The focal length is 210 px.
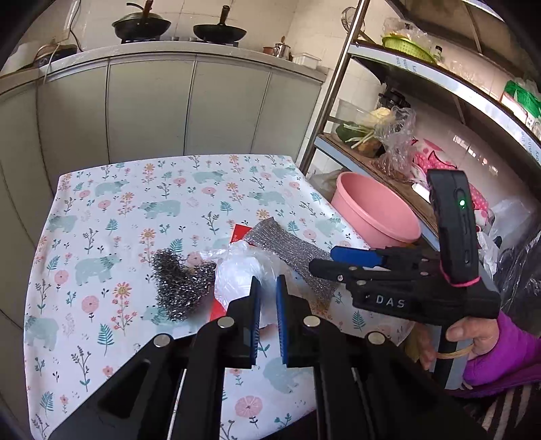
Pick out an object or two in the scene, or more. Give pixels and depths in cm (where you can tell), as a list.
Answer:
- crumpled clear plastic bag (242, 274)
- metal shelf rack (439, 77)
- floral tablecloth (135, 217): 25.0 cm
- steel wool ball (181, 281): 17.0 cm

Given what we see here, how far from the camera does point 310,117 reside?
118.9 cm

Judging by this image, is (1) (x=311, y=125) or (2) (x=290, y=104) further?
(1) (x=311, y=125)

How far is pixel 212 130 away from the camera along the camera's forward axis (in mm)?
958

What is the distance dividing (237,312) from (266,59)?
1.129 m

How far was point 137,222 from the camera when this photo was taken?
245mm

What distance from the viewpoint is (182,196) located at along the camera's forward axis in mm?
306

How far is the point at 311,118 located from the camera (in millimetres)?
1193

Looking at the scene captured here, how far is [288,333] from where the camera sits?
0.243 feet

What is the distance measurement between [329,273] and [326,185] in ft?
2.064

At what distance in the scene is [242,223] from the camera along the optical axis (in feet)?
0.984

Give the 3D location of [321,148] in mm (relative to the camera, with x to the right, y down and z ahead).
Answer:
(192, -300, 712)

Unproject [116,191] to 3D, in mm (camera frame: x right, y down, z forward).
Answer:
(-251, -64, 273)

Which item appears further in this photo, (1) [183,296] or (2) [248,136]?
(2) [248,136]

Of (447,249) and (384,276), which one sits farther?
(384,276)

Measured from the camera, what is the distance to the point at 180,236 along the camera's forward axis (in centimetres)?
25.1

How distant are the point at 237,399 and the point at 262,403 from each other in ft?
0.068

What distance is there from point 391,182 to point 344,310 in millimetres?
461
